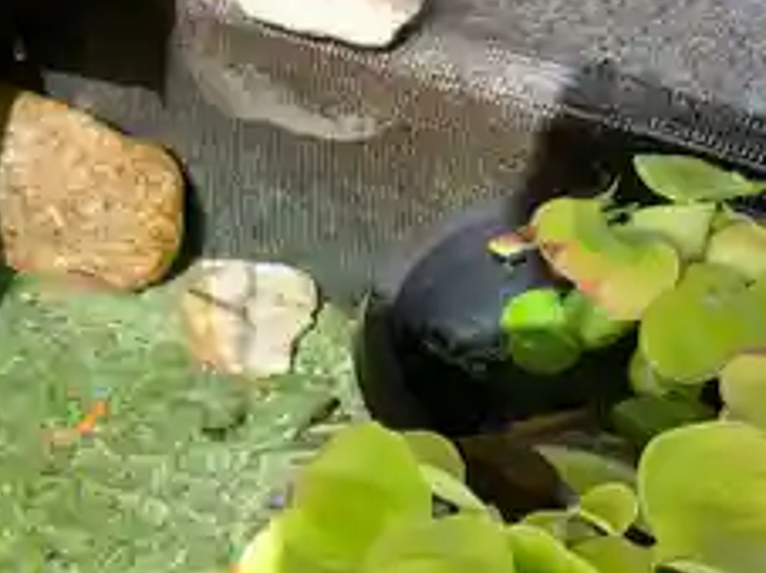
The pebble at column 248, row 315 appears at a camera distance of 1.43 m.
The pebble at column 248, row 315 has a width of 0.06 m.
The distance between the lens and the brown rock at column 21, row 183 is 1.43 m.
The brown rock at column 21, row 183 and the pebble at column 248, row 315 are 0.12 m apart.
